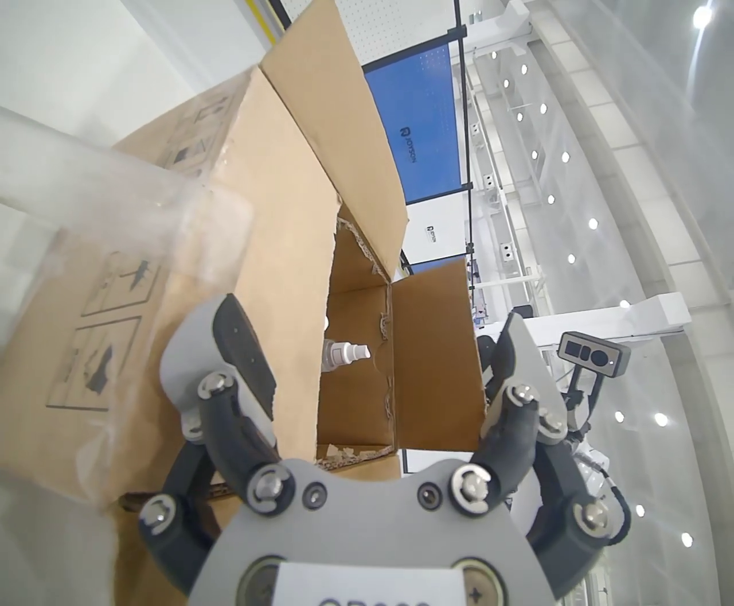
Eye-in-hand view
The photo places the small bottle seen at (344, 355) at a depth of 324 millimeters.
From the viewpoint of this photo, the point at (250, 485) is 58 millimeters away.
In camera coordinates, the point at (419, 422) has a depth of 334 millimeters.
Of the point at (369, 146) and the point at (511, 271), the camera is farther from the point at (511, 271).
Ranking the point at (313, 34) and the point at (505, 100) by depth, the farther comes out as the point at (505, 100).
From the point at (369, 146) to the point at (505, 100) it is 9896 millimeters.
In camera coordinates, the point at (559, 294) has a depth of 6647 millimeters.
